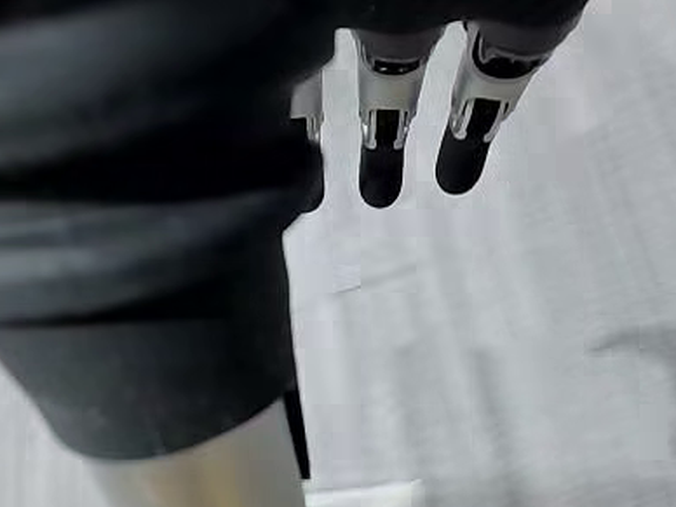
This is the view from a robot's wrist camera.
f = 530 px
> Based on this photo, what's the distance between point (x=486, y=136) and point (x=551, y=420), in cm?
Somewhere around 47.7 cm.
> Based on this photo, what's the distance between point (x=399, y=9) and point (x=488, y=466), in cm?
Somewhere around 59.7 cm.
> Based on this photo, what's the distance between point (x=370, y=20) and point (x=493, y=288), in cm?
Somewhere around 57.4 cm.
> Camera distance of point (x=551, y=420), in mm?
547 mm.
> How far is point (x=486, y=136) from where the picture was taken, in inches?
Looks like 6.3 in.
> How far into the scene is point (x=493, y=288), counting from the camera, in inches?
I'd estimate 24.0 in.
